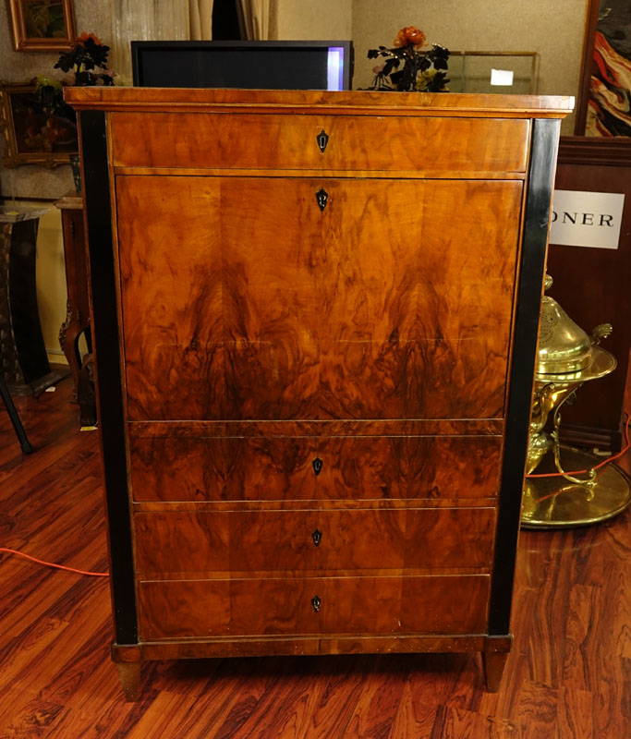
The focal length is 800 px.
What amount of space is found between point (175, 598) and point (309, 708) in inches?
17.8

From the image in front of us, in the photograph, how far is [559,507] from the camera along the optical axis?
9.86 feet

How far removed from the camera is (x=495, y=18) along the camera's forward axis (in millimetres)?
6203

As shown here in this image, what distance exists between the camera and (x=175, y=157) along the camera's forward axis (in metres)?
1.64

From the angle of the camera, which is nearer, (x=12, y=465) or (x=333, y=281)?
(x=333, y=281)

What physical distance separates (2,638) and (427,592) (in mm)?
1230

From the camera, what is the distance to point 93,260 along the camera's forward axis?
170cm

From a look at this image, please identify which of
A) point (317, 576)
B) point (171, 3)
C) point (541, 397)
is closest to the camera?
point (317, 576)

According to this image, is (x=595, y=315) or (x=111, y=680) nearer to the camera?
(x=111, y=680)

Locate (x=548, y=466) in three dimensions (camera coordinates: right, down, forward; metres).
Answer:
(0.96, 0.40, 3.33)

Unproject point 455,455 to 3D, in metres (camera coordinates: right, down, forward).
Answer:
(0.33, 0.20, 1.89)

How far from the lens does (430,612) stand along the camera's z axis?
79.3 inches

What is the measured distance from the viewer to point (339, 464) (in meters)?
1.89

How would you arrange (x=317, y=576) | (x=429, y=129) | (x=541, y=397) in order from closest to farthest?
(x=429, y=129) → (x=317, y=576) → (x=541, y=397)

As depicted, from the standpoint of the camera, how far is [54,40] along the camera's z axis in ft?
12.9

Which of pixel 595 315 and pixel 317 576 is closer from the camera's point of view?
pixel 317 576

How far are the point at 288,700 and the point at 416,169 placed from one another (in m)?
1.36

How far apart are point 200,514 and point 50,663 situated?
709 mm

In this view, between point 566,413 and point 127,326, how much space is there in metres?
2.40

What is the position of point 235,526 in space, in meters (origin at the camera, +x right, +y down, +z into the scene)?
(-0.19, 0.38, 1.93)

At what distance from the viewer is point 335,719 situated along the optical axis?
201cm

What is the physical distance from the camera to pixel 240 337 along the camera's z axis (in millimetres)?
1780

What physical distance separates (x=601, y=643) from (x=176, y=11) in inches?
120
